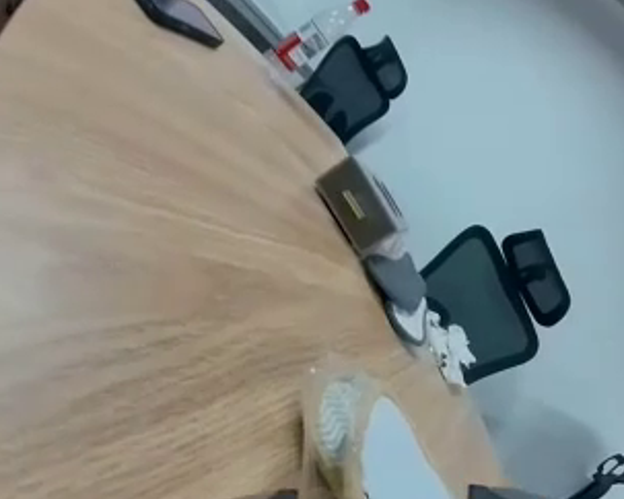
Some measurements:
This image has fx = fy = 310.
Question: Work out how far the point at (291, 93) is from the camera's viewpoint. Round it.
Answer: Around 71 centimetres

Question: Tell me the distance from the camera to the point at (532, 370). Round it.
Answer: Around 115 centimetres

Question: Tell me whether the point at (577, 300) is closer to the camera than the point at (268, 240). Yes or no?
Answer: No

Question: Quick one: depth of the point at (462, 361)? Round it.
Answer: Around 52 centimetres

